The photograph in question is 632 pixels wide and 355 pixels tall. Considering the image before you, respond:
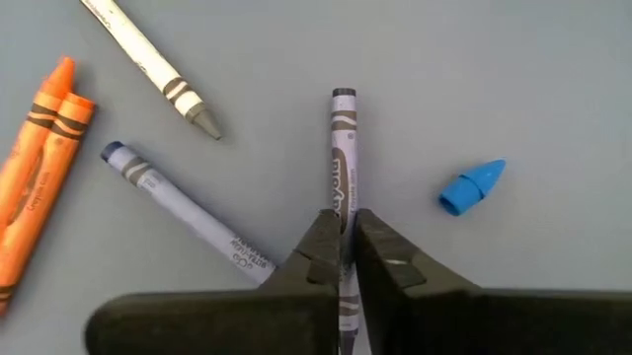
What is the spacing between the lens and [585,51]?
115 mm

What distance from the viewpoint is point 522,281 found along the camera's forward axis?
4.46 inches

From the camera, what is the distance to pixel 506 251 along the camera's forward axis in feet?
0.372

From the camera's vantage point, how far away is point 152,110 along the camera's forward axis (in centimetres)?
11.4

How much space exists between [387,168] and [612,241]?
0.278ft

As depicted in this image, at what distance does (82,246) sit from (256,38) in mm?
96

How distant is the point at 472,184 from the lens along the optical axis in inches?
4.14

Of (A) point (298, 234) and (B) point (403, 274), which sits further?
(A) point (298, 234)

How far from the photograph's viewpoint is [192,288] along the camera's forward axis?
0.370ft

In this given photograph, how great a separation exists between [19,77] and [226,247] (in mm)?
97

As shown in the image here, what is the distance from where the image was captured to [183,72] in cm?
11.4

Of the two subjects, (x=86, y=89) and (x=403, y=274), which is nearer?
(x=403, y=274)

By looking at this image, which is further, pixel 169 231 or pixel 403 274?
pixel 169 231

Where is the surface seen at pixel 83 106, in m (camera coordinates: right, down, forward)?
(-0.079, -0.024, 0.109)

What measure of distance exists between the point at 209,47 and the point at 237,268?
0.079m

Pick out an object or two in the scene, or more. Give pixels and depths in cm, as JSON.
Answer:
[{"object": "grey crayon", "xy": [342, 157], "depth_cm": 10.5}, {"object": "blue stub", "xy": [472, 185], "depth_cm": 10.5}]

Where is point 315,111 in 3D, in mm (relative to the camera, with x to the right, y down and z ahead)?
(0, -23, 114)

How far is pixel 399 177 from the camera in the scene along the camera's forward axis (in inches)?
4.48
